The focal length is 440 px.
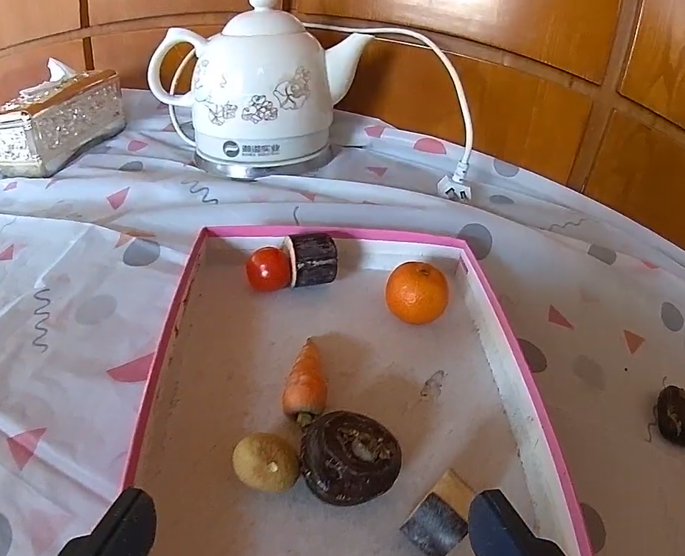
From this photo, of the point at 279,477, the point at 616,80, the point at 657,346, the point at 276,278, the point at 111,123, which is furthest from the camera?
the point at 111,123

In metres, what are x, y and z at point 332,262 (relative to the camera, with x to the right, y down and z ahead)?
(-0.006, -0.010, 0.280)

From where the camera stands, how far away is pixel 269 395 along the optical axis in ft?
0.72

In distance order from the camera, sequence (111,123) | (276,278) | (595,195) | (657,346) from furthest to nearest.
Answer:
(111,123) > (595,195) > (657,346) > (276,278)

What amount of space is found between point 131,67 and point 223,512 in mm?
705

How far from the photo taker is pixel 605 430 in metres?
0.23

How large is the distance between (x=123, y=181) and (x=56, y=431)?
0.964 feet

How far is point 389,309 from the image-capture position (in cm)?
28.6

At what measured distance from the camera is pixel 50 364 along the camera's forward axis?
0.731 ft

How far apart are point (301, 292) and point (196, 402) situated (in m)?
0.11

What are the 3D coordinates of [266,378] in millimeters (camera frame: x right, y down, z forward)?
(-41, 54, 230)

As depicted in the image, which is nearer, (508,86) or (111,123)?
(508,86)

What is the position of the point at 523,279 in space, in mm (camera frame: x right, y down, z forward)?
(150, -4, 346)

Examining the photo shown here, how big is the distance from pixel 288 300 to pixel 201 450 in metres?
0.12

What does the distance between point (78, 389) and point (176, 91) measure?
465 mm

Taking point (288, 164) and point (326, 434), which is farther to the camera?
point (288, 164)

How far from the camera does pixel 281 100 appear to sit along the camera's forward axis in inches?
15.66

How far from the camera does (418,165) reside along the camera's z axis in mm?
502

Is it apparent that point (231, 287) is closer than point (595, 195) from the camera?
Yes

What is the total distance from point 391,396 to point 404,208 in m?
0.18

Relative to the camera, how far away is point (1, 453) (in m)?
0.17

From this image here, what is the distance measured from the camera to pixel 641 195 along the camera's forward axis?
0.45 meters

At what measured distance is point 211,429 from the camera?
20.0cm
